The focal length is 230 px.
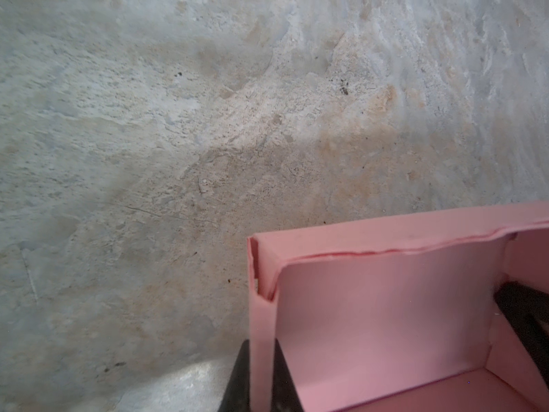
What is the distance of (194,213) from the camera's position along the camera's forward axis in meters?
0.126

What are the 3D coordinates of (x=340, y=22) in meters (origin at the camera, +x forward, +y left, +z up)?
(0.181, -0.048, 0.126)

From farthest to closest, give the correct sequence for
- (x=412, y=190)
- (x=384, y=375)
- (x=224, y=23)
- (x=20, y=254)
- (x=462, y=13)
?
(x=462, y=13), (x=412, y=190), (x=224, y=23), (x=384, y=375), (x=20, y=254)

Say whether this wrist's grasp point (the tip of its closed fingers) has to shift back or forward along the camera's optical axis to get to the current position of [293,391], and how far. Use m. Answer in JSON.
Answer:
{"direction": "back", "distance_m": 0.028}

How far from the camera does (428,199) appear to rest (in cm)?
20.3

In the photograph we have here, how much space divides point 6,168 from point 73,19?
7.5cm

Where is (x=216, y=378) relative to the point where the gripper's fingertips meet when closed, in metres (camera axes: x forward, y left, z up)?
(0.031, 0.025, -0.034)

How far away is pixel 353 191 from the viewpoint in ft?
0.563

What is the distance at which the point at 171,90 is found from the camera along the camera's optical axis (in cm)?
12.8

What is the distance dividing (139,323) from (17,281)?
0.055m

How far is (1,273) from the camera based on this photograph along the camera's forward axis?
0.299ft

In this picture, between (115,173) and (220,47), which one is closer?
(115,173)

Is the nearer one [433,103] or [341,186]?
[341,186]

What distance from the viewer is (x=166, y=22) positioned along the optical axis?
0.429 ft

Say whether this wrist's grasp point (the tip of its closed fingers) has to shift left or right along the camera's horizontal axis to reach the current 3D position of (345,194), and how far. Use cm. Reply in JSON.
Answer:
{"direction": "right", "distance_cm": 5.7}

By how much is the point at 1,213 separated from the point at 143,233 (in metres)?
0.058

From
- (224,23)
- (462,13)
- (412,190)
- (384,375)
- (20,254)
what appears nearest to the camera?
(20,254)

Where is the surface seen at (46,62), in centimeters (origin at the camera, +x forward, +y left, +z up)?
(10.7, 10.9, 6.4)

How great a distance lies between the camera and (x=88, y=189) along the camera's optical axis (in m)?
0.108

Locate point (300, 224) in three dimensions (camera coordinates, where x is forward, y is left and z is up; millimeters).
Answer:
(152, -16, -12)

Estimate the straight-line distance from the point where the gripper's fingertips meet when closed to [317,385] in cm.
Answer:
4.7

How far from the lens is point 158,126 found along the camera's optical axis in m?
0.123

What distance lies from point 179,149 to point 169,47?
0.177ft

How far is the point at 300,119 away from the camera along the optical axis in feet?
0.524

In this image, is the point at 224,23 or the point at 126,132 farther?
the point at 224,23

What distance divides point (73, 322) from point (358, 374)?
0.142 meters

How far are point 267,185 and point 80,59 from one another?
0.113m
